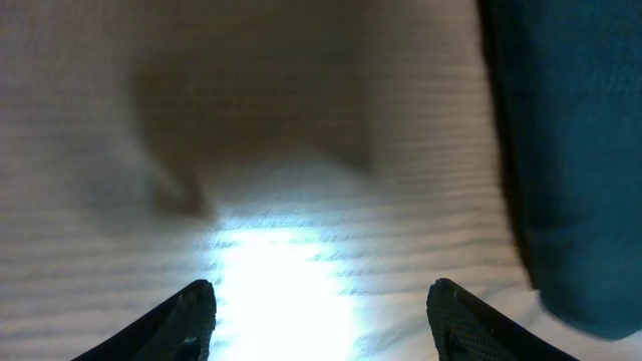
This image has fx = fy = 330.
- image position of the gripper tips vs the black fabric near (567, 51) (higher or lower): lower
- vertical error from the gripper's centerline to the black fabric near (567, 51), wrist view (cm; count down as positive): -6.2
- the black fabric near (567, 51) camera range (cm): 12.4
